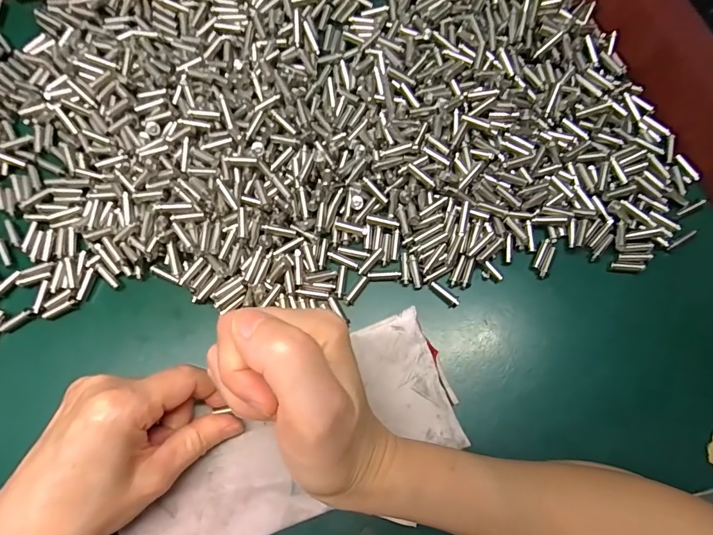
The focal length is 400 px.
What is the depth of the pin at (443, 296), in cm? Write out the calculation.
Endpoints: (430, 282), (457, 306)
Actual size ≈ 2.2 cm
Apparent size = √((457 − 430)² + (306 − 282)²) = 36 px
Distance from the camera = focal length × actual size / apparent size = 400 × 2.2 / 36 = 24.4 cm
